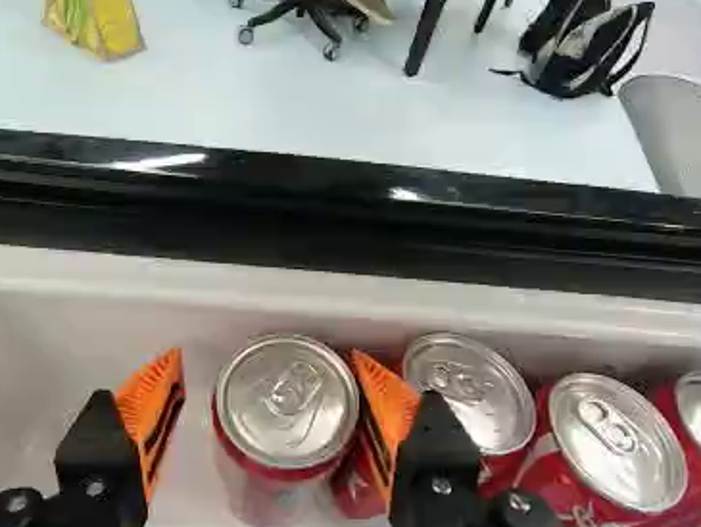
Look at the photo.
### what's the real distance the point at (210, 337) to the point at (400, 324)
(in feet) Just the number.
0.3

### How far is the point at (33, 41) from the point at (337, 72)? (in feet) Just the number.
4.1

### I want the one farther from the camera, the point at (678, 287) or the point at (544, 108).
point at (544, 108)

### In the actual world, the point at (321, 110) is how far from the point at (678, 287)? (in feet) Just the number.
5.5

### I need to know: is the point at (337, 72) nearer the camera than the point at (210, 337) is? Answer yes or no.
no

